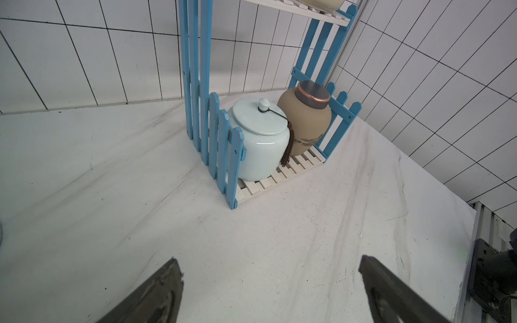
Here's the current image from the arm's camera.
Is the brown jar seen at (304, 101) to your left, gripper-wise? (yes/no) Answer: No.
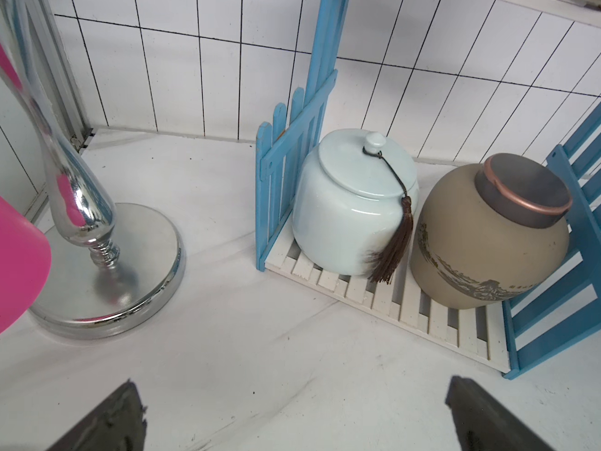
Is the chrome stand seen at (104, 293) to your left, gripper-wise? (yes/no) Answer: Yes.
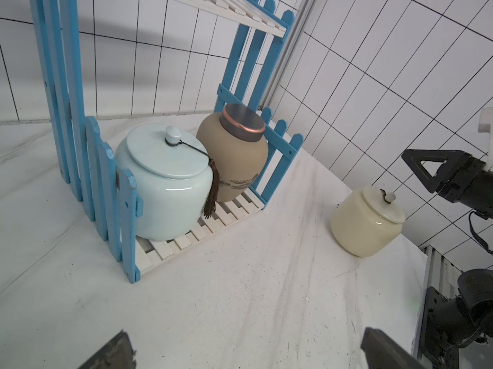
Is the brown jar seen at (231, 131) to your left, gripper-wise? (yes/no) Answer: Yes.
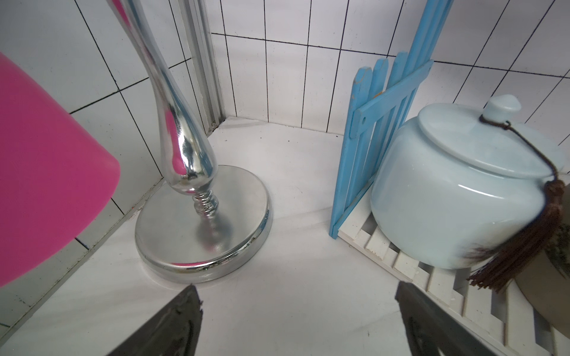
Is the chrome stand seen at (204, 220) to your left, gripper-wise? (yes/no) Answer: Yes.
